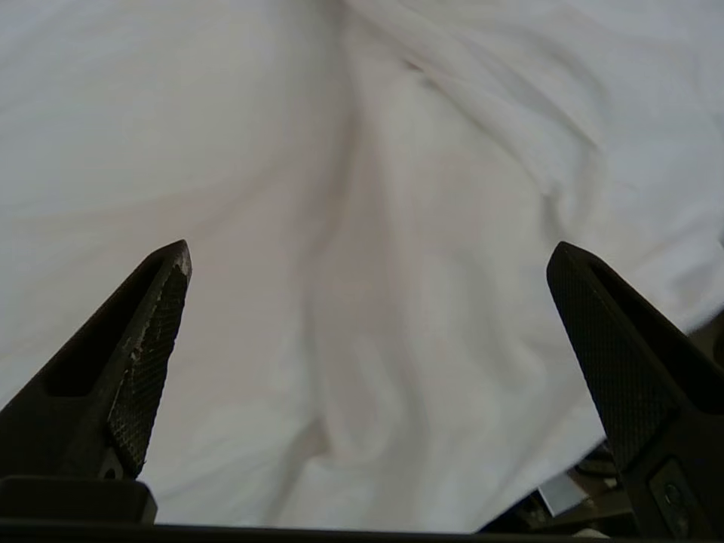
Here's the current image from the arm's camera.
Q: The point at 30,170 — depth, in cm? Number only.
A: 30.2
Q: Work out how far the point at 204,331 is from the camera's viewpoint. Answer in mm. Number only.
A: 294
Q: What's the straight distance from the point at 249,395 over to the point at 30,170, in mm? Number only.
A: 202
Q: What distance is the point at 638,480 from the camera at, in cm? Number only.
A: 8.9
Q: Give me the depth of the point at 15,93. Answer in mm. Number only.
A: 302
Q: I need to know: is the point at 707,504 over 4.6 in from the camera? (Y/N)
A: N.
